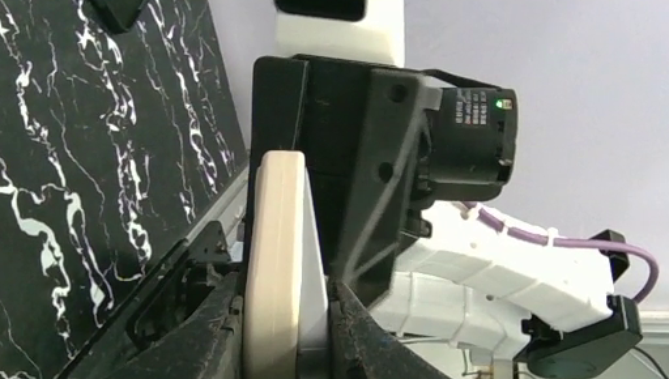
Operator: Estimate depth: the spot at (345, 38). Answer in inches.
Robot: 9.9
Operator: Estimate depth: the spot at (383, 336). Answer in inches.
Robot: 3.9
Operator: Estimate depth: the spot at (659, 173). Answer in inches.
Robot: 27.9
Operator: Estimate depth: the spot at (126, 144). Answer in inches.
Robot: 19.5
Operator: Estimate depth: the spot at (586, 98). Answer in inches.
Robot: 26.9
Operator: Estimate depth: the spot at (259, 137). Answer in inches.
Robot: 9.3
